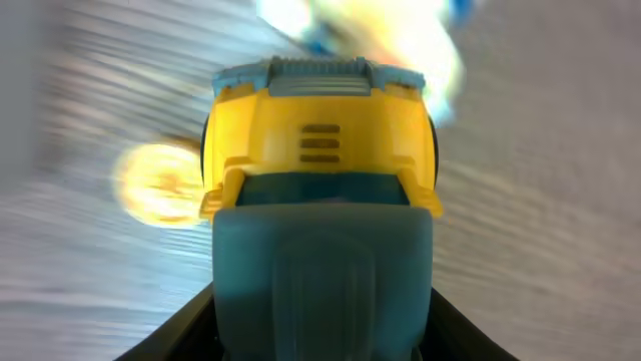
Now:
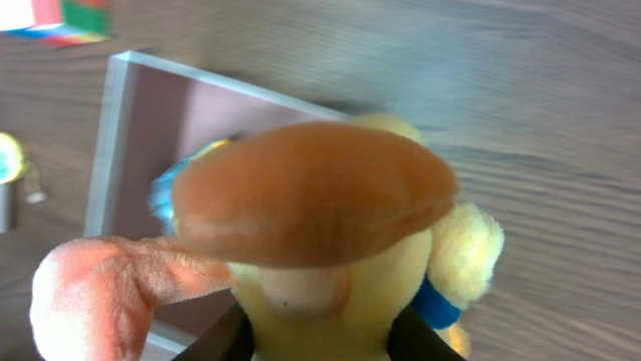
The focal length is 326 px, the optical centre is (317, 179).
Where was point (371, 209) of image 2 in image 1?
moved
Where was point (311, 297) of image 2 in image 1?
moved
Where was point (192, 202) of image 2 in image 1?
moved
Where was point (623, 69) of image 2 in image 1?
out of view
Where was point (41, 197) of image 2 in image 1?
out of view
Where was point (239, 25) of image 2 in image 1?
out of view
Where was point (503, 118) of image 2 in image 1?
out of view
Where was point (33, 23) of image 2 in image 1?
out of view
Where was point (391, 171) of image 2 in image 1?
moved
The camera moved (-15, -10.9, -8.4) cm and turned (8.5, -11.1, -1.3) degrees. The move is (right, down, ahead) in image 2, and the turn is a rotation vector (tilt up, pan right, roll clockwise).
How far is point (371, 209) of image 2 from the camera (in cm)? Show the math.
Same point in image 1: it moved, so can't triangulate
Depth by eye ≈ 6.7 cm
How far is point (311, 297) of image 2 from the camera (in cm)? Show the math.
Same point in image 1: it moved, so can't triangulate
Depth by eye ≈ 6.8 cm
